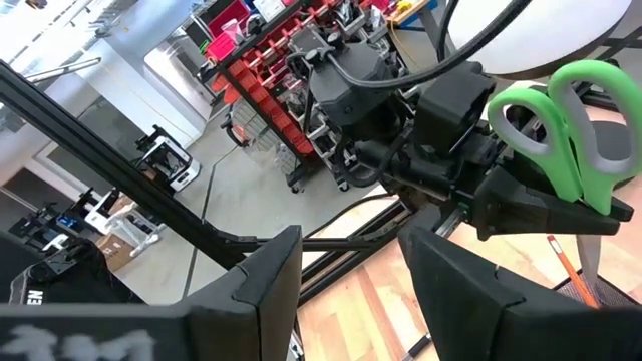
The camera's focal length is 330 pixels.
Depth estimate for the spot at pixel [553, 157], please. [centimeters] 19.5 cm
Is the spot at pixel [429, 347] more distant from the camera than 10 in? yes
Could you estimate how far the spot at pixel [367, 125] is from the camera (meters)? 0.270 m
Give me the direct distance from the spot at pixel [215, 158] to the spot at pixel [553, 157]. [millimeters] 5207 mm
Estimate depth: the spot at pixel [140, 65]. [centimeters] 476.2 cm
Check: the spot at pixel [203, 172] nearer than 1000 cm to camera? yes
